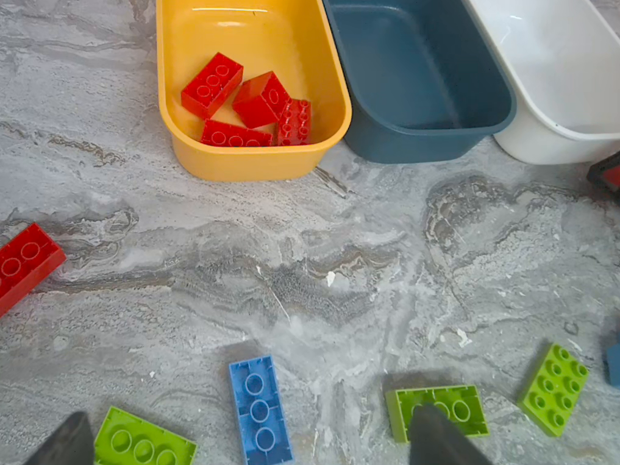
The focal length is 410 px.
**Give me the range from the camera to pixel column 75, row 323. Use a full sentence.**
In this image, the depth of pixel column 75, row 323 is roughly 29.2cm.

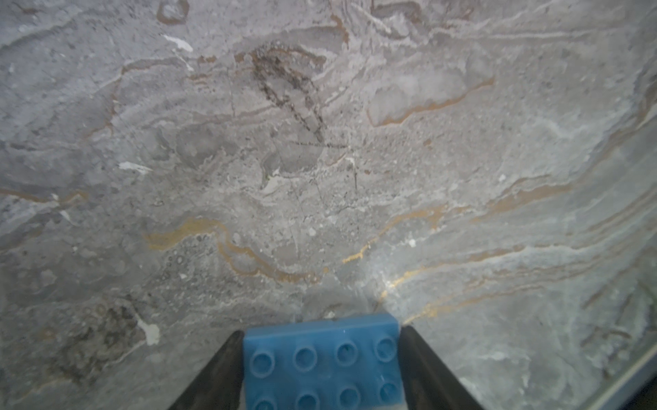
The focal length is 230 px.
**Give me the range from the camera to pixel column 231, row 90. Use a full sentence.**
In this image, the depth of pixel column 231, row 90 is roughly 10.3cm.

